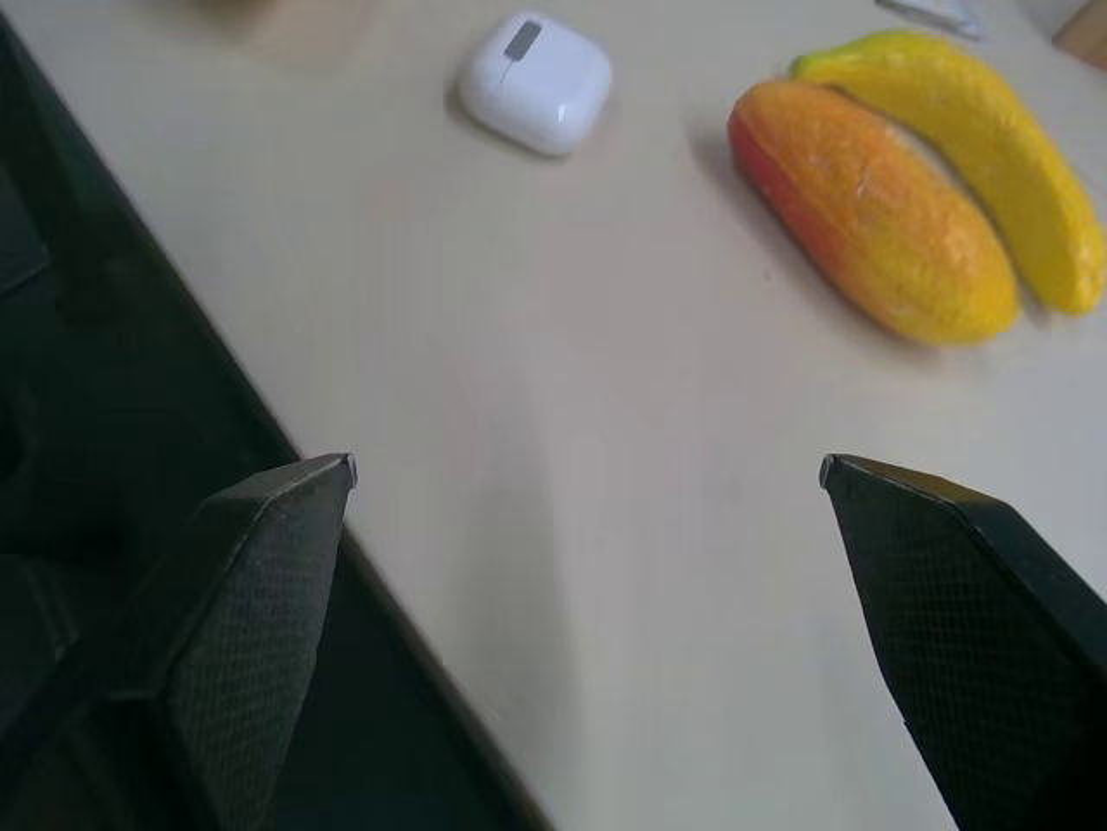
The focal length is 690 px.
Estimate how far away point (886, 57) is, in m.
0.287
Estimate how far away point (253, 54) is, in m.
0.225
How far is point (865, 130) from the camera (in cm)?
22.0
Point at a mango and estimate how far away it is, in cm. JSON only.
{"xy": [908, 250], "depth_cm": 21.3}
